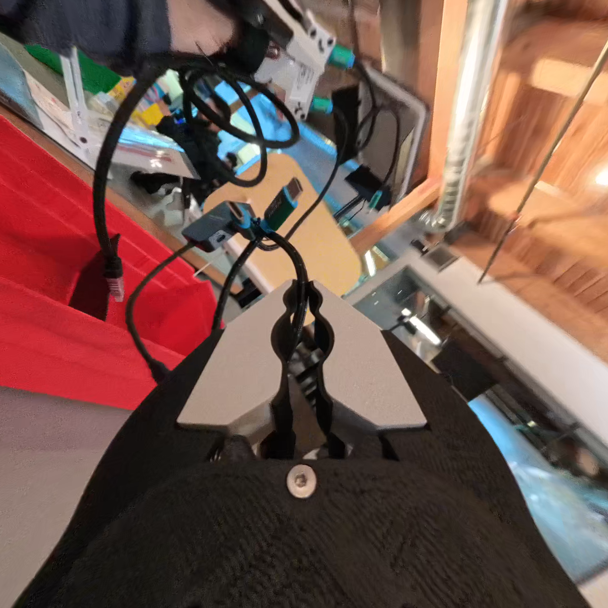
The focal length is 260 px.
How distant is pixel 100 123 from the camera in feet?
1.877

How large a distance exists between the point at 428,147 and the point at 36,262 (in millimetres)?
3490

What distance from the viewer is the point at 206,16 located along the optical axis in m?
0.201

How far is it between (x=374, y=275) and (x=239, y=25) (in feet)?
14.239

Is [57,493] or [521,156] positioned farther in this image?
[521,156]

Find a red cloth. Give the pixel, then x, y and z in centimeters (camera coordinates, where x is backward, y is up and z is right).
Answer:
(49, 230), at (-29.9, 8.6, -29.8)

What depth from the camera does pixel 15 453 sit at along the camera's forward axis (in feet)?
0.602

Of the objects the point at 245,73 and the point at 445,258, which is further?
the point at 445,258

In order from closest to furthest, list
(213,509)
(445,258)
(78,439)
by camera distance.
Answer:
(213,509)
(78,439)
(445,258)

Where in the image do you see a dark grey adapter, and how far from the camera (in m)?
(213, 222), 0.141 m

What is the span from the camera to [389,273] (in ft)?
14.055

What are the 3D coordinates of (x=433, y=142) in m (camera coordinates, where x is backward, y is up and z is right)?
(-2.677, 1.693, 1.358)

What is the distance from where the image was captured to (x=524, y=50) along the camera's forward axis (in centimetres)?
178.3

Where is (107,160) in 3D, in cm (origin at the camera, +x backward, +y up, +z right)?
(-17.8, 10.0, -13.7)

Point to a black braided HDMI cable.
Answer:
[297,263]

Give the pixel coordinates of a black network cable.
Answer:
(113, 282)

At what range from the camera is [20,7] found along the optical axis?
15.4cm

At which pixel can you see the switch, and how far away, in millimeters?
(302, 72), 281 millimeters

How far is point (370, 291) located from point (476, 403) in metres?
2.105

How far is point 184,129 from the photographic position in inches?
59.19

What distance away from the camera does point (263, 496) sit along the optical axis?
48 mm

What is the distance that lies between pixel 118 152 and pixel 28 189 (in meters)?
0.317
